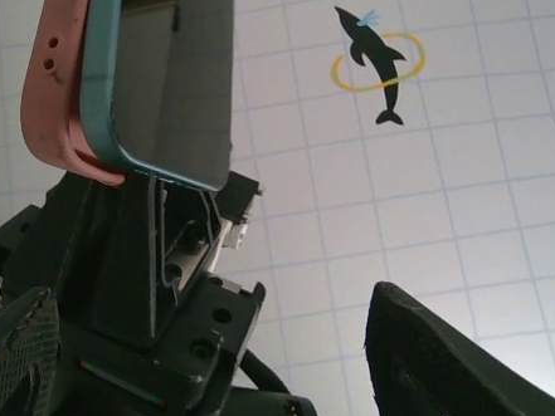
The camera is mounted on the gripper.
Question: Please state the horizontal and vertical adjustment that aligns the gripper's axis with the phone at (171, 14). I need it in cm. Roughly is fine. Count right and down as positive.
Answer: [-1, -4]

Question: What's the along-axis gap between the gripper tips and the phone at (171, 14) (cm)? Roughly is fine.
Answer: 5

